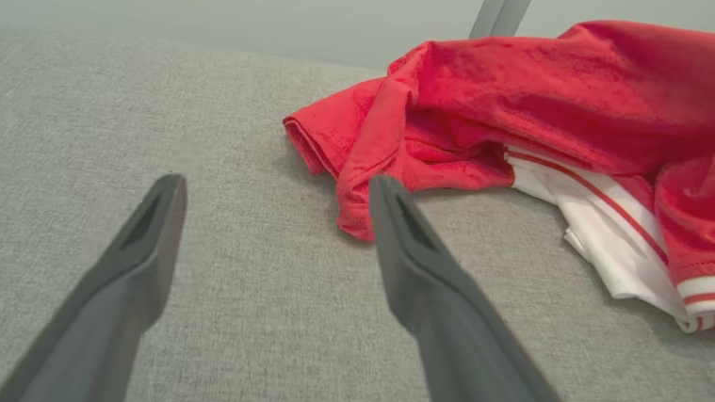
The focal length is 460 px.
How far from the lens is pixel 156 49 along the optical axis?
0.370 m

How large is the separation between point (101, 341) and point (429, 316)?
0.170 ft

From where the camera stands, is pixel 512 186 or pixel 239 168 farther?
pixel 512 186

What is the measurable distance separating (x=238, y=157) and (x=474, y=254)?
0.465 ft

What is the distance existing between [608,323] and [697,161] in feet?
0.324

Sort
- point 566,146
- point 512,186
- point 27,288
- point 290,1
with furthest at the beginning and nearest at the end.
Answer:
point 290,1 > point 512,186 > point 566,146 > point 27,288

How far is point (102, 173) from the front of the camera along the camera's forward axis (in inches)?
9.17

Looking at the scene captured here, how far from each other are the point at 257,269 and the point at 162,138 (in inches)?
4.46

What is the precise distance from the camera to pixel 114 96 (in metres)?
0.290

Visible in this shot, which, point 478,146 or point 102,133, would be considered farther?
point 478,146

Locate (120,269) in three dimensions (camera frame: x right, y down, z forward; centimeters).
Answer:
(-3.9, 1.2, 7.1)

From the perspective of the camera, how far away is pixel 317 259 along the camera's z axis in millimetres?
230

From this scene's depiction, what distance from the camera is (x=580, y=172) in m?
0.297

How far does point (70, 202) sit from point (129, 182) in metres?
0.032

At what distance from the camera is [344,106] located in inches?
10.43

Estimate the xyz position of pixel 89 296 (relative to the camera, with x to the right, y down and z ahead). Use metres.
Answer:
(-0.042, 0.015, 0.067)

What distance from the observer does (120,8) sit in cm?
62.2

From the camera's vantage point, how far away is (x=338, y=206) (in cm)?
26.0

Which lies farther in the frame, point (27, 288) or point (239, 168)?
point (239, 168)

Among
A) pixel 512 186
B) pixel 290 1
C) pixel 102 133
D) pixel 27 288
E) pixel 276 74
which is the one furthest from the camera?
pixel 290 1

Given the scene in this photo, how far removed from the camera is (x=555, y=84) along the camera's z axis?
26.6 cm

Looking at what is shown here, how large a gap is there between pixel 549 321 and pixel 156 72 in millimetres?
305

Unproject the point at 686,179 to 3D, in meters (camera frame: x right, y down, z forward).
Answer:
(0.166, -0.012, 0.268)
